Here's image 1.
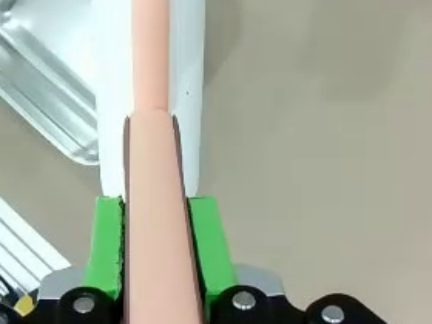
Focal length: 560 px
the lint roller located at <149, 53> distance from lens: 18 centimetres.
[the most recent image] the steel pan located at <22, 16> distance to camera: 42 centimetres.
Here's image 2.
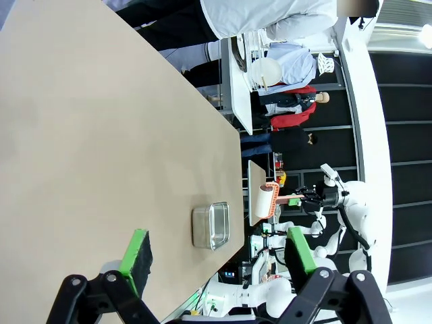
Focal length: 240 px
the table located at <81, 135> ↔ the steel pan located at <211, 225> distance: 40 centimetres.
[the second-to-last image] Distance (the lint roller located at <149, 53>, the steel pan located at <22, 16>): 29 centimetres.
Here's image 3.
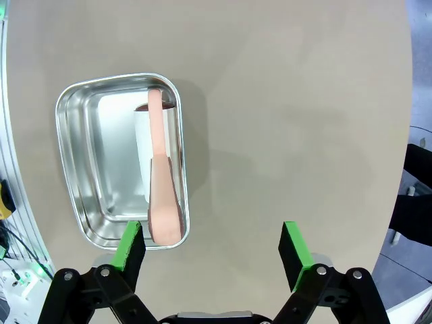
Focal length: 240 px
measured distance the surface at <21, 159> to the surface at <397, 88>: 55 centimetres.
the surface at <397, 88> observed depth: 28 centimetres.
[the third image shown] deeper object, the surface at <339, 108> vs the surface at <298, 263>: The surface at <339, 108>.
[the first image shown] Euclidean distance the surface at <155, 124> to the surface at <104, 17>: 5 centimetres.
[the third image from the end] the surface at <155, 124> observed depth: 18 centimetres.
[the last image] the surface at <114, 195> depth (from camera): 29 centimetres.
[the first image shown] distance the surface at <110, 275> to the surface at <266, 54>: 28 centimetres.
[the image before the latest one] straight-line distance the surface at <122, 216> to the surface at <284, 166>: 467 centimetres.
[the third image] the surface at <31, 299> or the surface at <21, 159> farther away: The surface at <31, 299>.
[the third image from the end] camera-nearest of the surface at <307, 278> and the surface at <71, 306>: The surface at <71, 306>.
